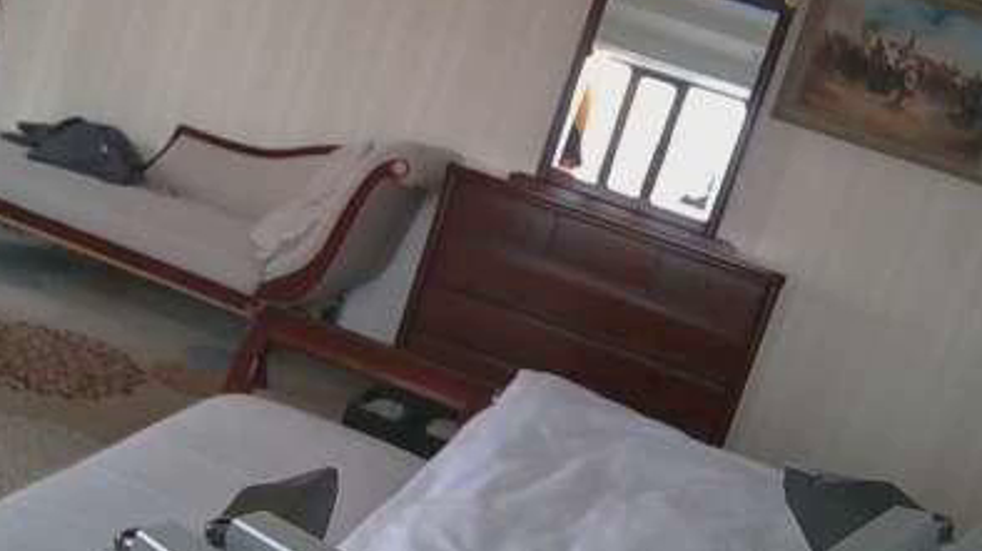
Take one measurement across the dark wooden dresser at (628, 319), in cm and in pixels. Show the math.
Physical size ≈ 113.1 cm
Edges: (425, 251), (751, 360)
Size in pixels = √((751 - 425)² + (360 - 251)²) = 344 px
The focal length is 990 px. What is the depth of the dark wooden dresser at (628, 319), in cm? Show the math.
Distance = focal length · physical size / size in pixels = 990 · 113.1 / 344 = 325.5 cm
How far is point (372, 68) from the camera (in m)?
3.77
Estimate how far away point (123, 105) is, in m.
3.92
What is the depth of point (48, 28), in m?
3.94
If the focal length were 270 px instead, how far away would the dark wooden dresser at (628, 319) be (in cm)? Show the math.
Distance = focal length · physical size / size in pixels = 270 · 113.1 / 344 = 88.8 cm
